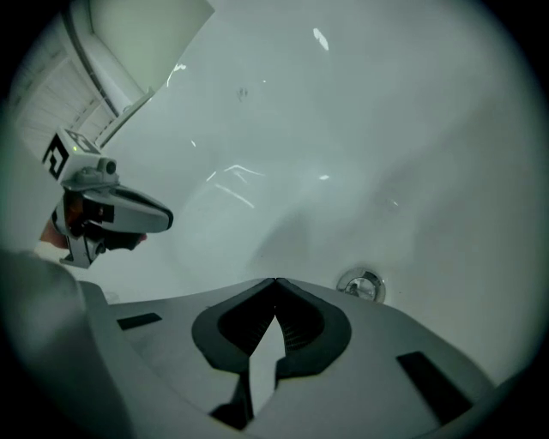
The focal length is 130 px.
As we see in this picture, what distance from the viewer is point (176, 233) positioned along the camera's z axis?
0.463m

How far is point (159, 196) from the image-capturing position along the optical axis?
46.3 cm

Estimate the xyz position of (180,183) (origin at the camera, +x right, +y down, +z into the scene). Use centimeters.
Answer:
(-42.2, -14.8, 49.7)

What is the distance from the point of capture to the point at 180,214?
50.2 cm

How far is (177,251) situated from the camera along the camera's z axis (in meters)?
0.432

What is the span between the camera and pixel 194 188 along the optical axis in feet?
1.709

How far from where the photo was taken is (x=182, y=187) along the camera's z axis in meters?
0.505

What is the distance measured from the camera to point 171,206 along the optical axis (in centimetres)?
49.5

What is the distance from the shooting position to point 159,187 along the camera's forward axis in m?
0.459

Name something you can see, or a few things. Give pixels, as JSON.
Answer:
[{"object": "stopper", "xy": [362, 285]}]
